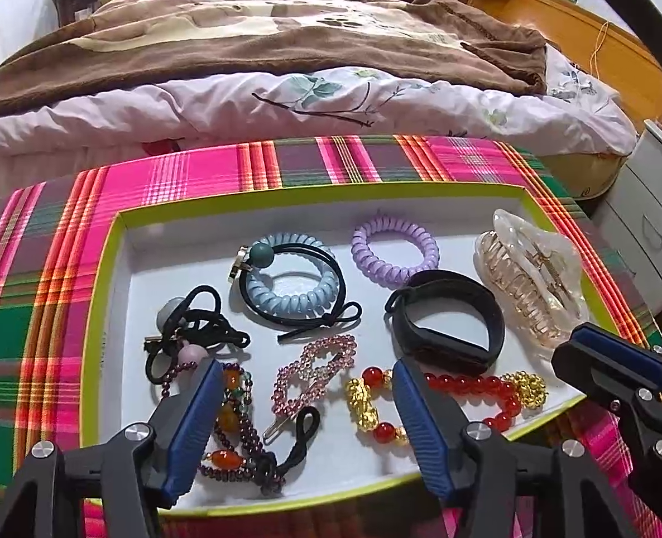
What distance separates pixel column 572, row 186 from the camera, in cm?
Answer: Approx. 76.2 cm.
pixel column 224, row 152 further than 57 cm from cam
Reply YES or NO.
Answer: NO.
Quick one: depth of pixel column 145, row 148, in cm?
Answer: Approx. 46.5 cm.
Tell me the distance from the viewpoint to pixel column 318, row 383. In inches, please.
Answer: Approx. 5.9 in.
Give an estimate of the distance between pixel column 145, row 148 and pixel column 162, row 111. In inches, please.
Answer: Approx. 2.7 in.
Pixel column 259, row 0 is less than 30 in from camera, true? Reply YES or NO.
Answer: NO.
